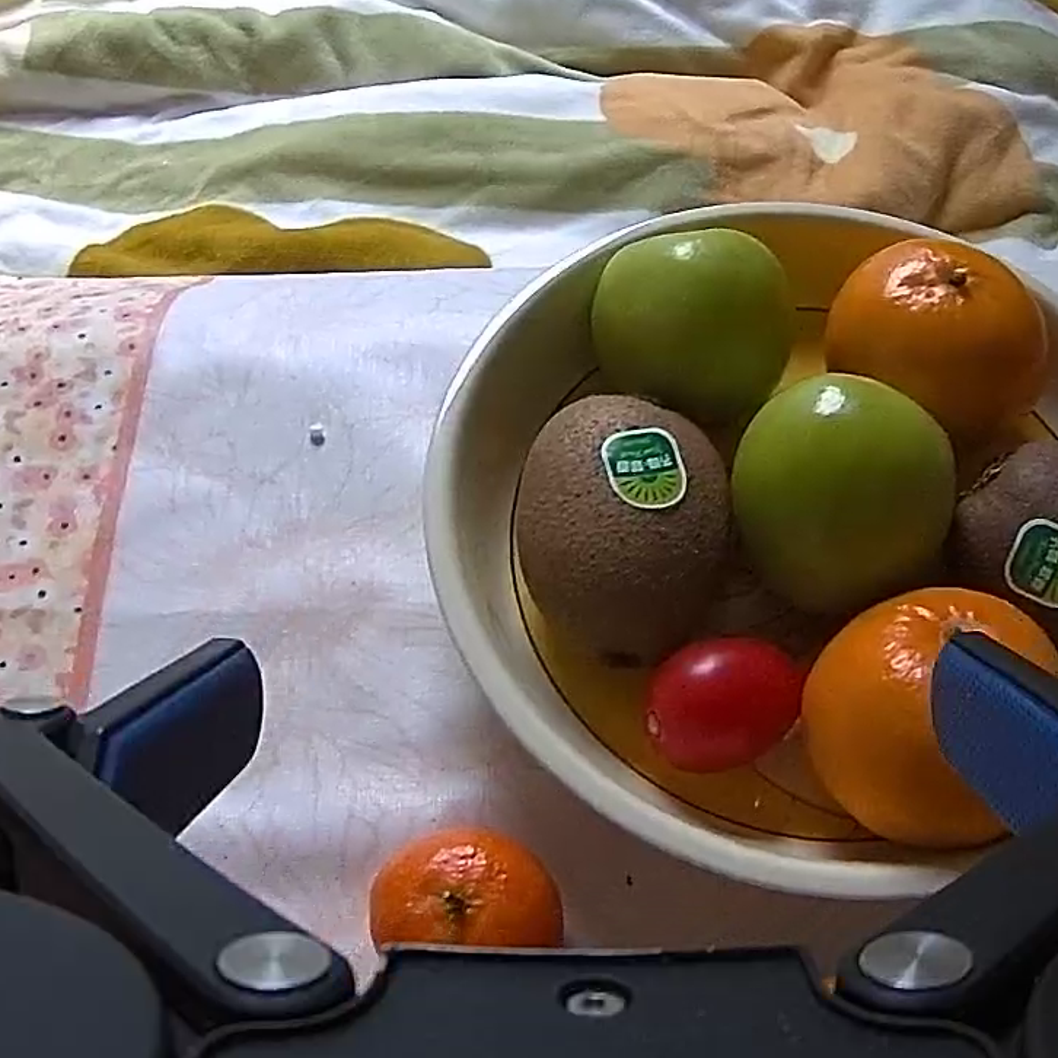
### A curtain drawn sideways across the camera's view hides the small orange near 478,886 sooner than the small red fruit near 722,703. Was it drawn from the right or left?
left

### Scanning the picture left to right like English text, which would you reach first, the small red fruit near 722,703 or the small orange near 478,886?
the small orange

